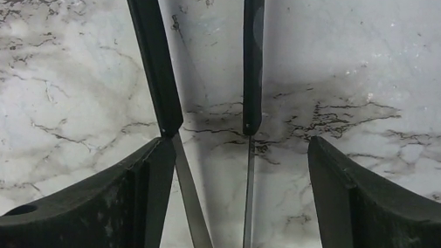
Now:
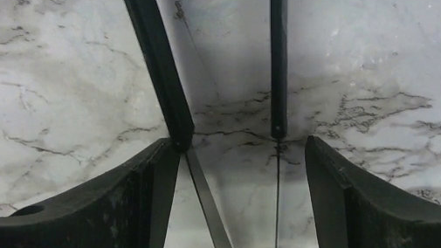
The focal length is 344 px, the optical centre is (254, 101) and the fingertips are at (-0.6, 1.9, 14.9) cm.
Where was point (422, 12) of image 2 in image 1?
[387, 29]
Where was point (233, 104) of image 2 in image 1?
[220, 105]
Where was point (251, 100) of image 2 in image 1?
[234, 103]
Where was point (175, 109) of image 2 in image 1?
[166, 103]
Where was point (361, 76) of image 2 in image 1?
[333, 85]
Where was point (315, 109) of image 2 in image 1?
[292, 114]
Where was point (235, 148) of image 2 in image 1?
[221, 145]
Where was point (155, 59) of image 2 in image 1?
[151, 58]
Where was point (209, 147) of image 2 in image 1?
[198, 143]
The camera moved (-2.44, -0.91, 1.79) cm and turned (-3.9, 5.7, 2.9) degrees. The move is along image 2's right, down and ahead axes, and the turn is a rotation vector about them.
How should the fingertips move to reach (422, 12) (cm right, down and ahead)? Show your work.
Match in image 1: (387, 29)
Lens distortion: small
Corrected for the turn = (387, 29) rotated by (3.9, -5.7, -2.9) degrees = (347, 1)
Parallax in x = 347 - 422 = -75 px
Pixels from centre = 347 - 254 = 93 px
Depth = (focal length × move right - pixels from centre × move ahead) / parallax = (344 × (-2.44) - 93 × 1.79) / (-75) = (-839.36 - 166.47) / (-75) = -1005.83 / (-75) = 13.4 cm
Right of the camera = (x - centre x) × depth / focal length = (422 - 254) × 13.4 / 344 = 6.5 cm
Down from the camera = (y - centre y) × depth / focal length = (12 - 101) × 13.4 / 344 = -3.5 cm
From the fingertips = (right, down, depth) - fingertips = (6.5, -3.5, 13.4) - (-0.6, 1.9, 14.9) = (7.1, -5.4, -1.5) cm
If I closed now, would that point be between the fingertips? no
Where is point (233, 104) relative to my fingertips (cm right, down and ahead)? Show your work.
Match in image 1: (220, 105)
Lens distortion: small
Corrected for the turn = (220, 105) rotated by (3.9, -5.7, -2.9) degrees = (185, 84)
Parallax in x = 185 - 233 = -48 px
Pixels from centre = 185 - 254 = -69 px
Depth = (focal length × move right - pixels from centre × move ahead) / parallax = (344 × (-2.44) - (-69) × 1.79) / (-48) = (-839.36 - (-123.51)) / (-48) = -715.85 / (-48) = 14.9 cm
Right of the camera = (x - centre x) × depth / focal length = (233 - 254) × 14.9 / 344 = -0.9 cm
Down from the camera = (y - centre y) × depth / focal length = (104 - 101) × 14.9 / 344 = 0.1 cm
From the fingertips = (right, down, depth) - fingertips = (-0.9, 0.1, 14.9) - (-0.6, 1.9, 14.9) = (-0.3, -1.8, 0.0) cm
If I closed now, would that point be between the fingertips? maybe
